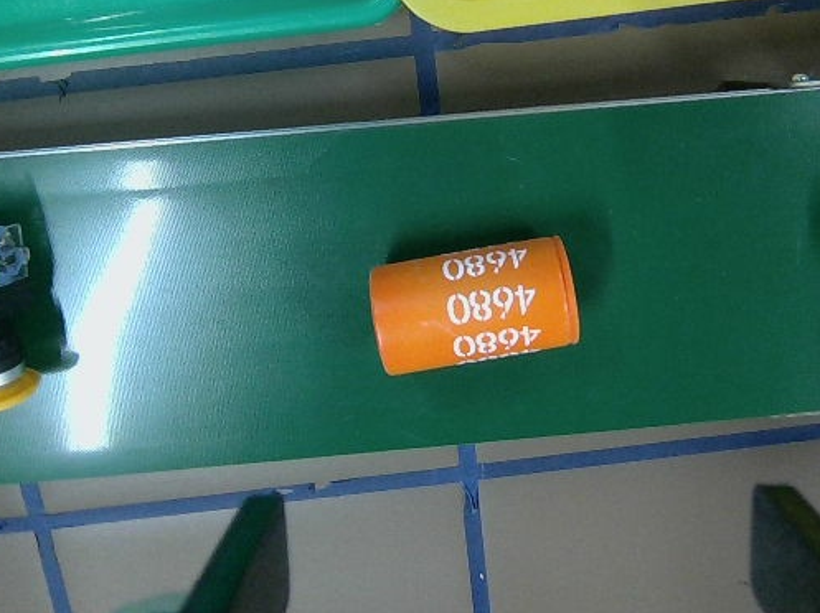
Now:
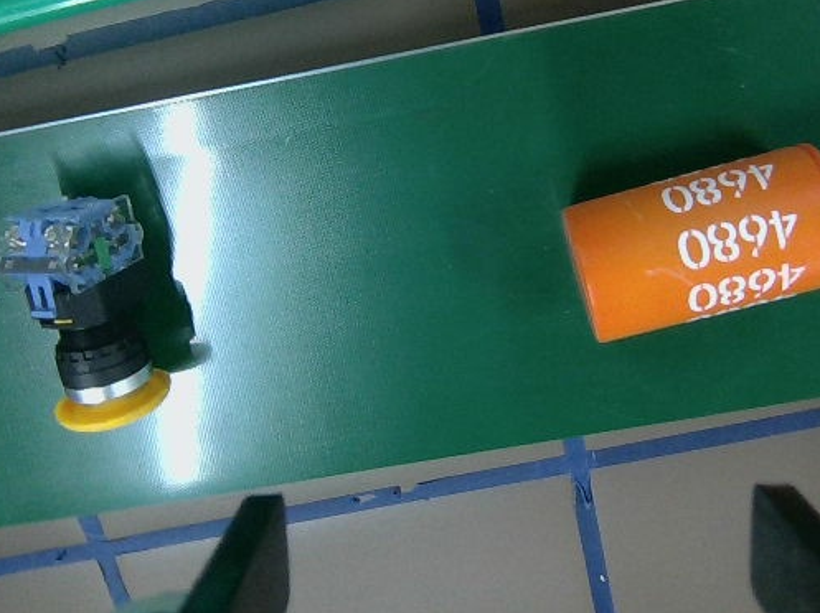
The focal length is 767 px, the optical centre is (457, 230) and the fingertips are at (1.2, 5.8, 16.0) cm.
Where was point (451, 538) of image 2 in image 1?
[355, 532]
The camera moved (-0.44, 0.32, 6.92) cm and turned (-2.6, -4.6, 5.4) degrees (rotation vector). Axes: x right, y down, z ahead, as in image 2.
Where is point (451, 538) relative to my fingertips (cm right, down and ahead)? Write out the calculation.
Match in image 1: (355, 532)
Lens distortion: small
Corrected for the turn = (355, 532) rotated by (2.6, 4.6, -5.4) degrees = (445, 496)
Shift in y = 496 − 538 = -42 px
Pixels from centre = 496 − 230 = 266 px
Depth = (focal length × move down − pixels from centre × move ahead) / shift = (767 × 0.32 − 266 × 6.92) / (-42) = (245.44 − 1840.72) / (-42) = -1595.28 / (-42) = 38.0 cm
Right of the camera = (x − centre x) × depth / focal length = (451 − 457) × 38.0 / 767 = -0.3 cm
Down from the camera = (y − centre y) × depth / focal length = (538 − 230) × 38.0 / 767 = 15.3 cm
From the fingertips = (right, down, depth) − fingertips = (-0.3, 15.3, 38.0) − (1.2, 5.8, 16.0) = (-1.5, 9.5, 22.0) cm
Between the fingers? no
